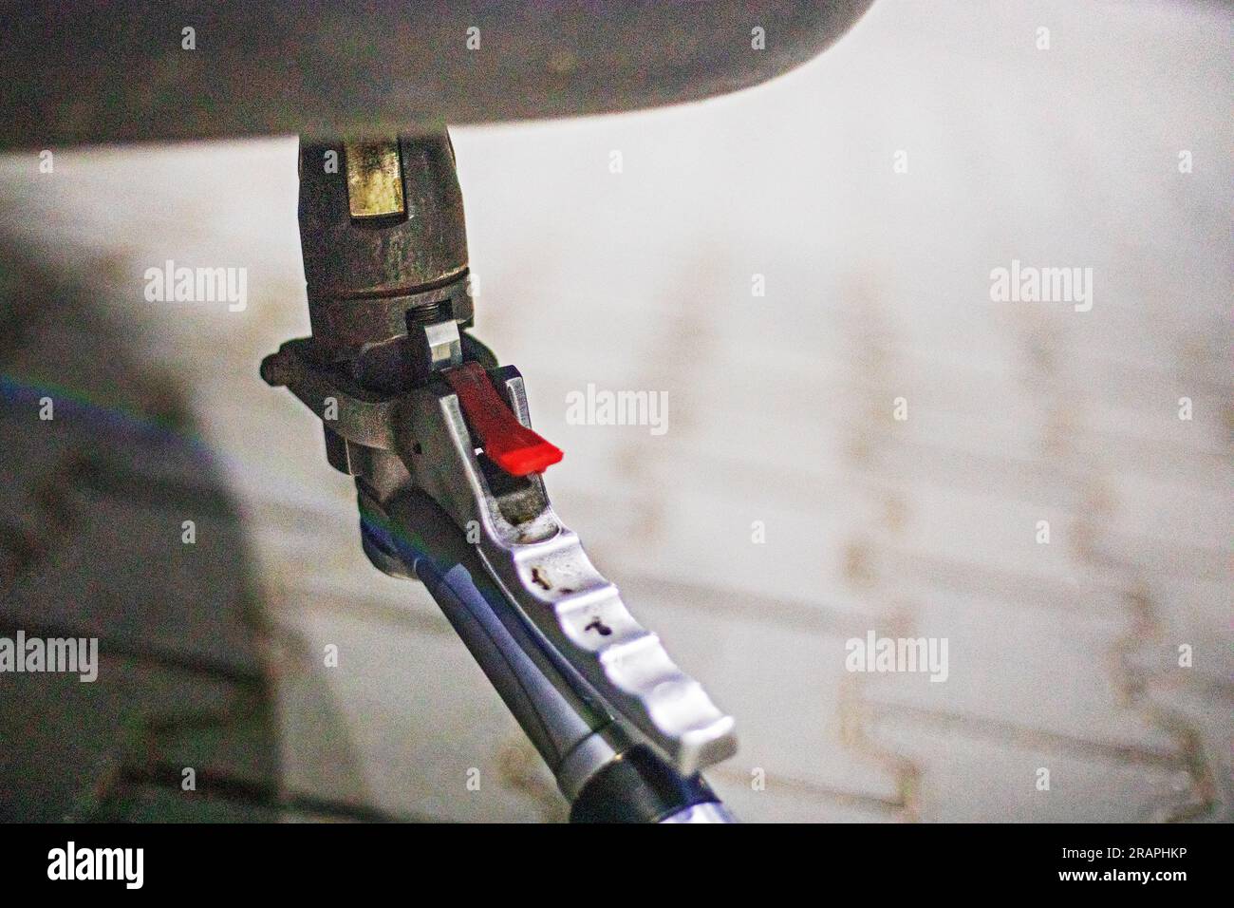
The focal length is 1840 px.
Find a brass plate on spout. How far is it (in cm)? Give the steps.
Position in the image: (374, 179)
Opposite edges: (370, 142), (378, 217)
Size in pixels = sqrt((378 - 370)^2 + (217 - 142)^2) = 75 px
Physical size: about 2.1 cm
Depth = focal length * physical size / size in pixels = 1840 * 2.1 / 75 = 51.5 cm
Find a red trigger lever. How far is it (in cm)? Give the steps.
Position in the image: (498, 424)
Opposite edges: (451, 368), (541, 472)
Size in pixels = sqrt((541 - 451)^2 + (472 - 368)^2) = 138 px
Physical size: about 3.8 cm
Depth = focal length * physical size / size in pixels = 1840 * 3.8 / 138 = 50.7 cm
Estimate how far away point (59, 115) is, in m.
0.409
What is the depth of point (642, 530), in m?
0.753
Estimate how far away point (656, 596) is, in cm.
71.1
